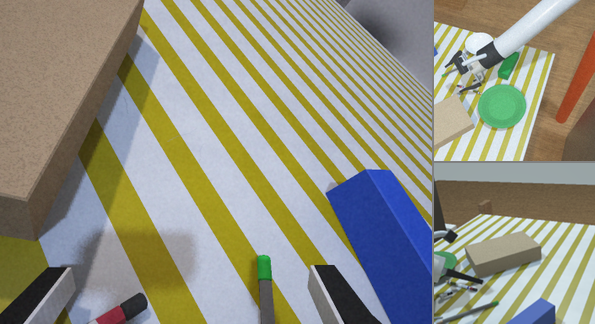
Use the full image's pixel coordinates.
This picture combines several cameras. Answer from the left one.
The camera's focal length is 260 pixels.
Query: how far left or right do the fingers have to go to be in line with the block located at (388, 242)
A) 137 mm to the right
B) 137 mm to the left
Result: A
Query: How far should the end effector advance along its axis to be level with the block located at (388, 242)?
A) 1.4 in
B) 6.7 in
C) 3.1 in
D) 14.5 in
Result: C
